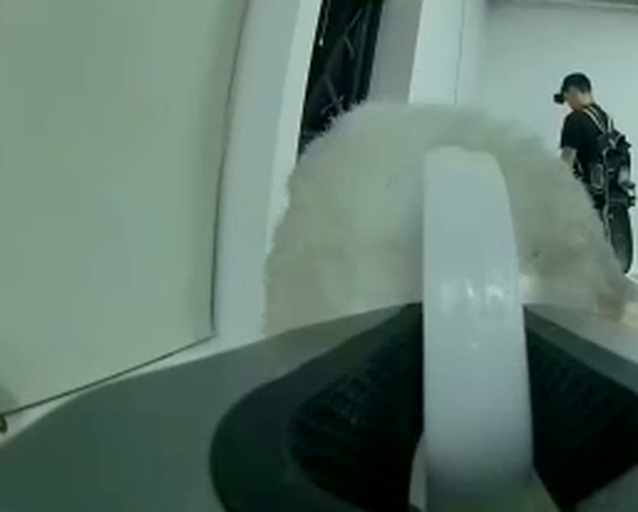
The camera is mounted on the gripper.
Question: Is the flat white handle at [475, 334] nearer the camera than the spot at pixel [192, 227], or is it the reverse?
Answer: the flat white handle at [475, 334]

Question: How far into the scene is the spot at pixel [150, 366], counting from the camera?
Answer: 1160 mm

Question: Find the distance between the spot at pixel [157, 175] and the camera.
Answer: 1022 mm

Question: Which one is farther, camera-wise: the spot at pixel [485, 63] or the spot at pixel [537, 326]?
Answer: the spot at pixel [485, 63]

